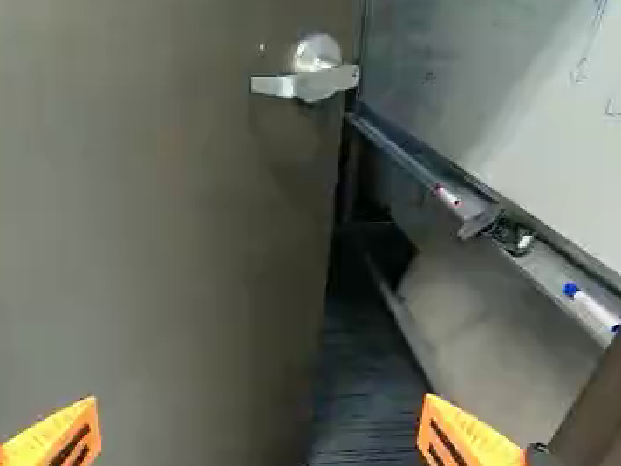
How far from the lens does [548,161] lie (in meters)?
0.890

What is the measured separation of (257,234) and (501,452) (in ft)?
1.826

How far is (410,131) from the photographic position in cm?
155.1

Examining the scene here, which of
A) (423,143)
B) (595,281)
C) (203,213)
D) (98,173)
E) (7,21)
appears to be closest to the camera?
(7,21)

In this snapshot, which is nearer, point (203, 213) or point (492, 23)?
point (203, 213)

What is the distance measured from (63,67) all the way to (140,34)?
0.089 m

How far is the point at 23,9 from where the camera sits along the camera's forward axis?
37.3cm

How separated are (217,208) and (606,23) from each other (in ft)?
2.274

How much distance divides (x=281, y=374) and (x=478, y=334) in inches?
28.34

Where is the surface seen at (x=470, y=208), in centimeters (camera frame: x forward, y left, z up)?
(108.1, -37.6, 5.0)

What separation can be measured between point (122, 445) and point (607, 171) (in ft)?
2.973

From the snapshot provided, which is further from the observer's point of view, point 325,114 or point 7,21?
point 325,114

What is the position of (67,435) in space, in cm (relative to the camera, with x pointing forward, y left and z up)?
(13.3, 9.0, -7.4)

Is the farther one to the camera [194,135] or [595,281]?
[595,281]

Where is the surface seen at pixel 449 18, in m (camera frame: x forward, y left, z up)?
(1.309, -0.365, 0.568)

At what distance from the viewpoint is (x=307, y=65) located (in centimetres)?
61.5

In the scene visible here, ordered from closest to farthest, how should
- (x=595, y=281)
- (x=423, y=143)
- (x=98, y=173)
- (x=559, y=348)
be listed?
(x=98, y=173), (x=595, y=281), (x=559, y=348), (x=423, y=143)

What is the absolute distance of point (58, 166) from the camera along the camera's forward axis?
0.426 metres

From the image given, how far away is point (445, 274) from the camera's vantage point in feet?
5.046

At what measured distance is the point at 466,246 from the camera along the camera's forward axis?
143.8 cm

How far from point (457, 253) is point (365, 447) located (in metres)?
0.713

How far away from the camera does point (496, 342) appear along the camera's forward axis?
1.210 meters

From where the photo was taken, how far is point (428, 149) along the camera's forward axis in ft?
4.638
